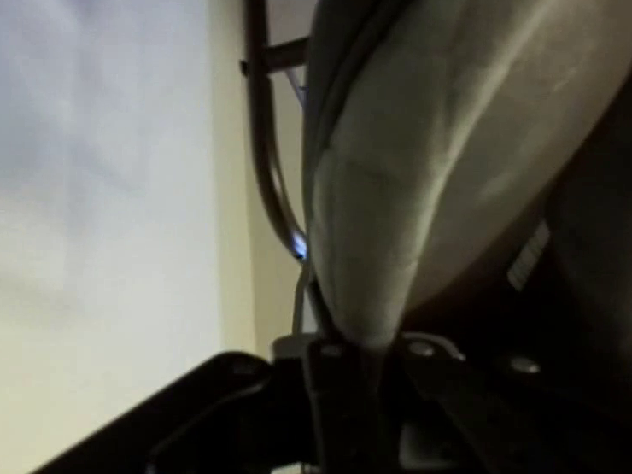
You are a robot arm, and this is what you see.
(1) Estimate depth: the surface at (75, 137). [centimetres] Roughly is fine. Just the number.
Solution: 75
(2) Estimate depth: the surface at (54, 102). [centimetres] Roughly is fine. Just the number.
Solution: 71
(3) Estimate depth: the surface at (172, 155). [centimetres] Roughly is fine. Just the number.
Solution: 104
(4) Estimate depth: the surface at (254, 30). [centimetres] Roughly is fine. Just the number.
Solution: 30
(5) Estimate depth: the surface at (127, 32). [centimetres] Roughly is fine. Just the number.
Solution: 93
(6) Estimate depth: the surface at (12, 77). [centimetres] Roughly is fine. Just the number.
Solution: 64
